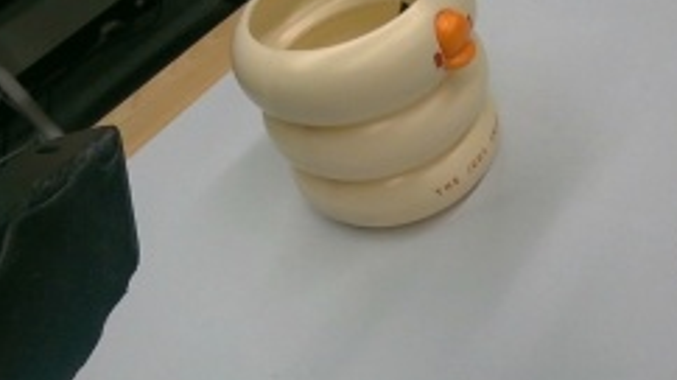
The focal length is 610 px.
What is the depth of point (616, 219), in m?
0.252
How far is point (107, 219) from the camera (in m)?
0.084
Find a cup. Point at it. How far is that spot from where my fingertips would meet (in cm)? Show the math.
Where the fingertips would meet: pixel (423, 190), depth ≈ 11.2 cm
Cup: pixel (376, 88), depth ≈ 22.1 cm
Forward = object depth - fingertip depth = 22.1 - 11.2 = 10.9 cm
Right of the fingertips ≈ -0.7 cm
Down from the fingertips ≈ -3.5 cm
Distance = √(forward² + right² + down²) = √(10.9² + (-0.7)² + (-3.5)²) = 11.5 cm
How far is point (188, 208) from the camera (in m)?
0.336
